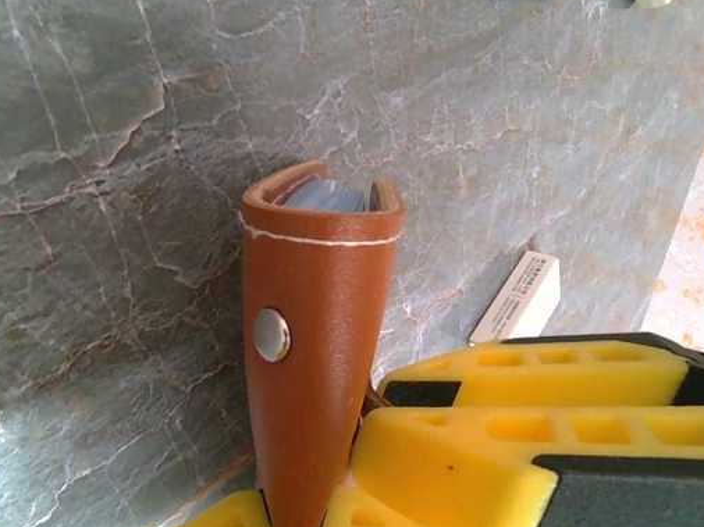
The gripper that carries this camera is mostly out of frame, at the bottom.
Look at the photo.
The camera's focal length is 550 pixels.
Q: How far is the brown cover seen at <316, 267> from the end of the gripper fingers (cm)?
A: 5 cm
